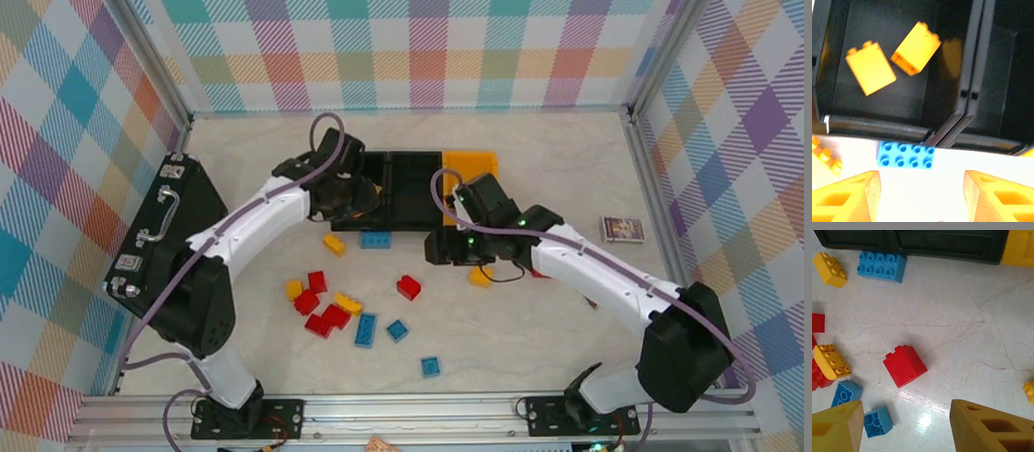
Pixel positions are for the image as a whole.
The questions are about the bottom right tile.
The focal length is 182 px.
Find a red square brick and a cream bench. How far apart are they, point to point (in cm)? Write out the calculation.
Red square brick: at (905, 365), depth ≈ 20.9 cm
Cream bench: at (965, 299), depth ≈ 20.7 cm
Gap in the image plane ≈ 10.3 cm
Depth gap = 20.9 − 20.7 = 0.2 cm
Straight-line distance = √(gap in the image plane² + depth gap²) = √(10.3² + 0.2²) = 10.3 cm
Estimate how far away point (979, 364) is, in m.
0.202
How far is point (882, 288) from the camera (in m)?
0.257
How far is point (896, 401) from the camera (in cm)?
25.3
